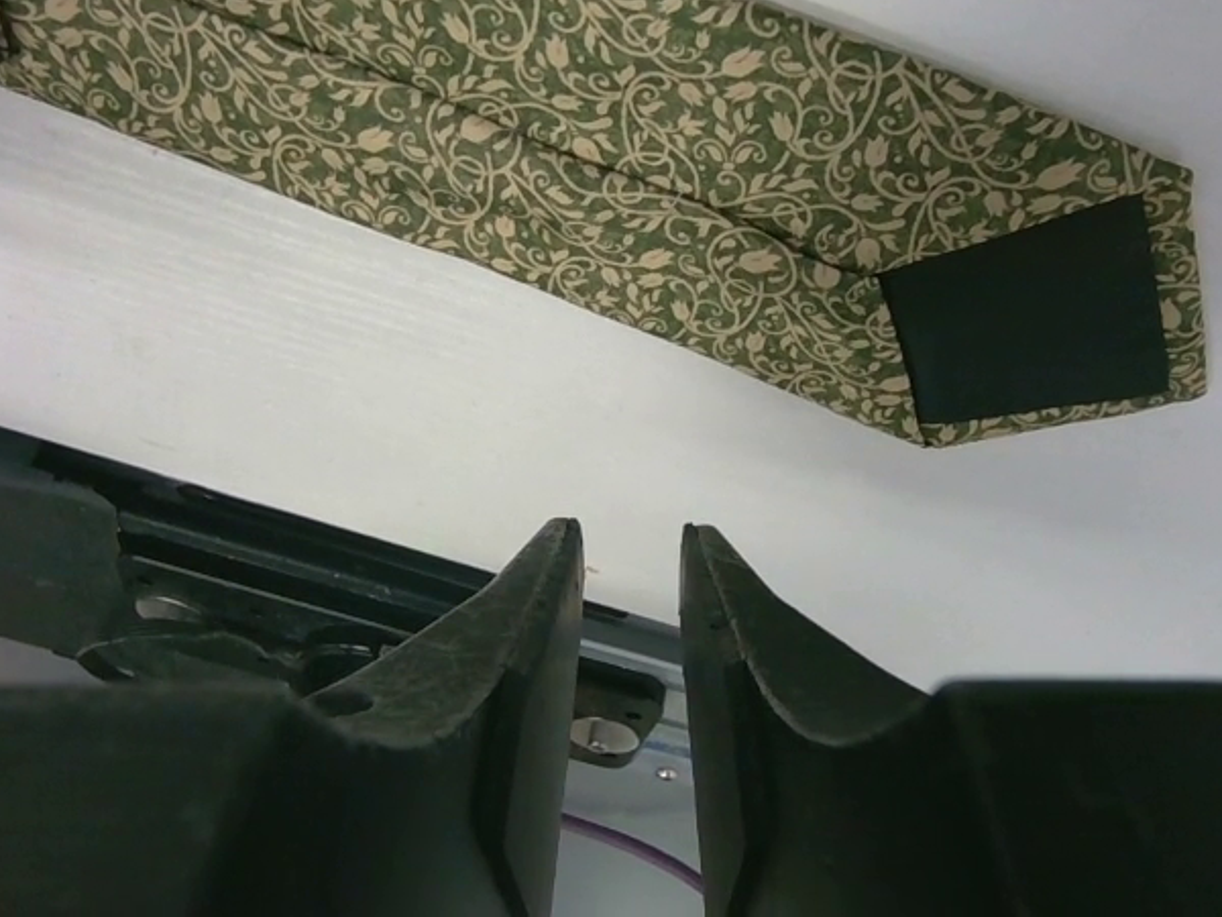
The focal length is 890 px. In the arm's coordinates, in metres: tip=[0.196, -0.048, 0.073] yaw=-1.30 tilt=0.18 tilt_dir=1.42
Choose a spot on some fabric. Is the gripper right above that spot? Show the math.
Fabric: at (522, 100)
Going straight down, the gripper lands at: (675, 309)
Gap right in the picture ~ -0.030 m
Gap up in the picture ~ 0.045 m
Picture right, in the arm's axes = (cos(yaw), sin(yaw)) = (cos(-1.30), sin(-1.30)) = (0.267, -0.964)
Picture up, in the arm's axes = (-sin(yaw), cos(yaw)) = (0.964, 0.267)
Move = gap right * picture right + gap up * picture up = -0.030 * (0.267, -0.964) + 0.045 * (0.964, 0.267) = (0.035, 0.041) m
Target = tip + move = (0.196, -0.048) + (0.035, 0.041) = (0.231, -0.007) m
Distance to move = sqrt(0.035**2 + 0.041**2) = 0.054 m
Lined up (within 0.02 m)? 0.054 >= 0.02, so no
